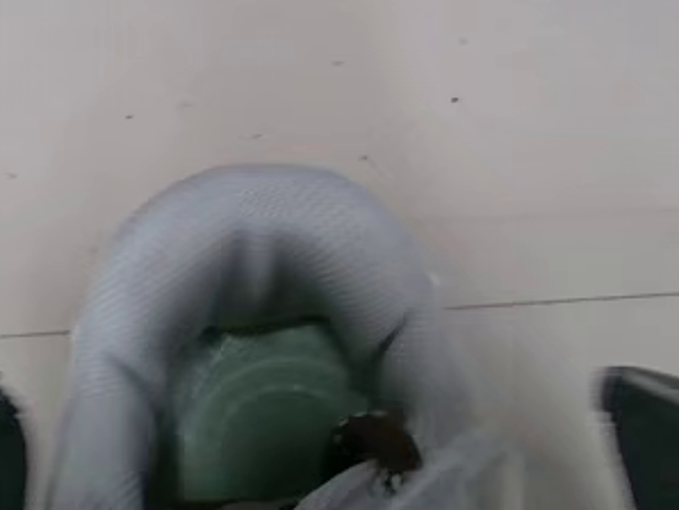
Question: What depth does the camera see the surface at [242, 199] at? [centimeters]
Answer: Approximately 10.8 cm.

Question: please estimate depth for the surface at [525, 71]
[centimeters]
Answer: About 20.6 cm.

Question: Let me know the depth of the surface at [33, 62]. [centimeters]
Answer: It's 20.6 cm away.

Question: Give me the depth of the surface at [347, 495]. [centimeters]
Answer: The depth is 8.2 cm.

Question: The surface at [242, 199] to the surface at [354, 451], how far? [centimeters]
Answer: Roughly 3.4 cm in a straight line.

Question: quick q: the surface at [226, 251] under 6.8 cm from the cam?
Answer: No

